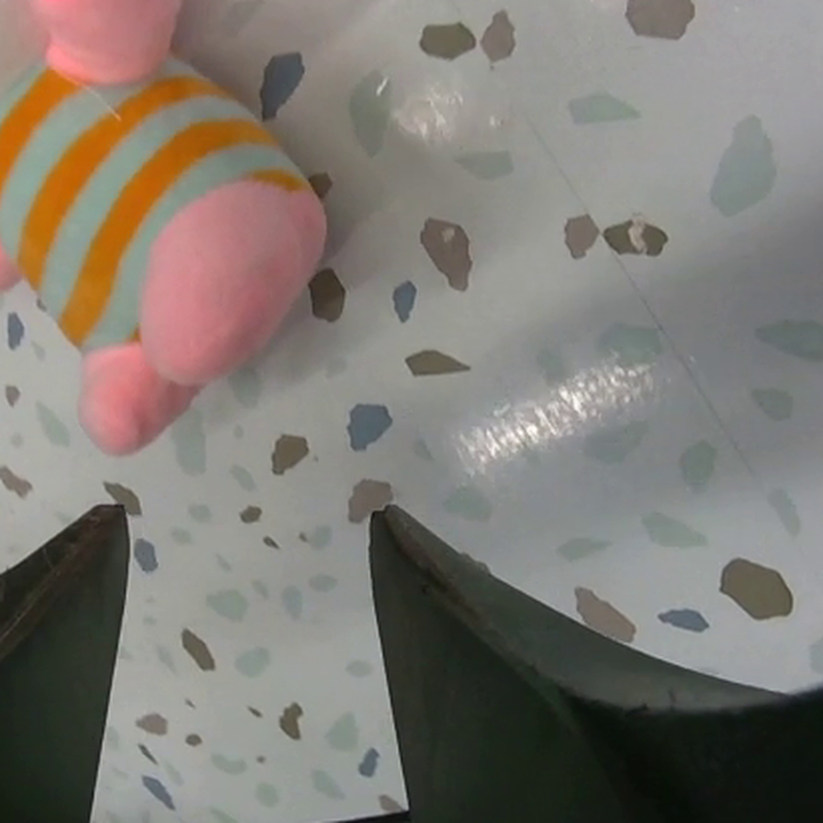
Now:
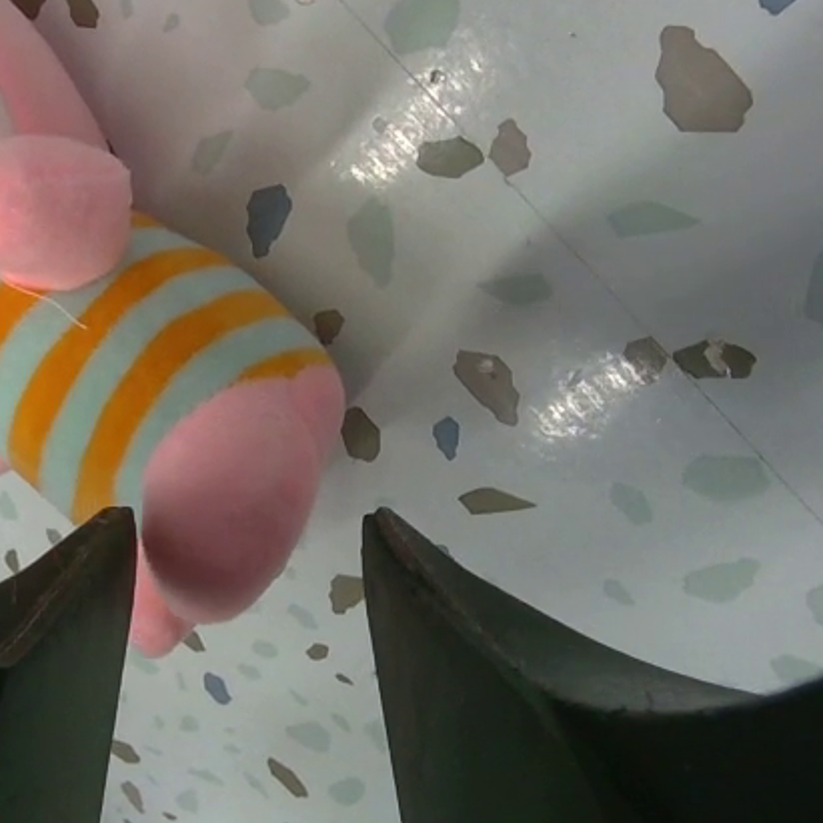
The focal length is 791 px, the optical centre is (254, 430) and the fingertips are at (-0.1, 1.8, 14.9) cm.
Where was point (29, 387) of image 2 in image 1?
[56, 167]
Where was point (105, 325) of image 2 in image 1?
[135, 118]
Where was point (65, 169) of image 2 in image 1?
out of view
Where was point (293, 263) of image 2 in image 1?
[295, 128]
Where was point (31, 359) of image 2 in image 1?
[63, 141]
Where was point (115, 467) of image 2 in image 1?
[122, 249]
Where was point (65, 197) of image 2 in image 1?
out of view
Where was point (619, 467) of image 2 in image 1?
[546, 334]
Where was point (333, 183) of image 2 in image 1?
[344, 55]
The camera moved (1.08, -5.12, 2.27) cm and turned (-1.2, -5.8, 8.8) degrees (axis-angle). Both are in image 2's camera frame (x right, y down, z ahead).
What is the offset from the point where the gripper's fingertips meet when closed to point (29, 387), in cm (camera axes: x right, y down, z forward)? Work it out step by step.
Match in image 1: (56, 167)
Lens distortion: small
Without the rotation = (56, 167) rotated by (1.2, 5.8, -8.8) degrees = (100, 182)
Shift in y = 182 - 387 = -205 px
Pixels from centre = 182 - 430 = -248 px
Depth = (focal length * move down - pixels from centre * move ahead) / shift = (791 * (-5.12) - (-248) * 2.27) / (-205) = (-4049.92 - (-562.96)) / (-205) = -3486.96 / (-205) = 17.0 cm
Right of the camera = (x - centre x) * depth / focal length = (29 - 254) * 17.0 / 791 = -4.8 cm
Down from the camera = (y - centre y) * depth / focal length = (387 - 430) * 17.0 / 791 = -0.9 cm
Offset = (right, down, depth) - fingertips = (-4.8, -0.9, 17.0) - (-0.1, 1.8, 14.9) = (-4.7, -2.7, 2.1) cm
Between the fingers? no
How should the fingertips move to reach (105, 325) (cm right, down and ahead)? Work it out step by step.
Match in image 1: (135, 118)
Lens distortion: small
Without the rotation = (135, 118) rotated by (1.2, 5.8, -8.8) degrees = (168, 119)
Shift in y = 119 - 325 = -206 px
Pixels from centre = 119 - 430 = -311 px
Depth = (focal length * move down - pixels from centre * move ahead) / shift = (791 * (-5.12) - (-311) * 2.27) / (-206) = (-4049.92 - (-705.97)) / (-206) = -3343.95 / (-206) = 16.2 cm
Right of the camera = (x - centre x) * depth / focal length = (105 - 254) * 16.2 / 791 = -3.1 cm
Down from the camera = (y - centre y) * depth / focal length = (325 - 430) * 16.2 / 791 = -2.2 cm
Offset = (right, down, depth) - fingertips = (-3.1, -2.2, 16.2) - (-0.1, 1.8, 14.9) = (-3.0, -4.0, 1.3) cm
Between the fingers? no
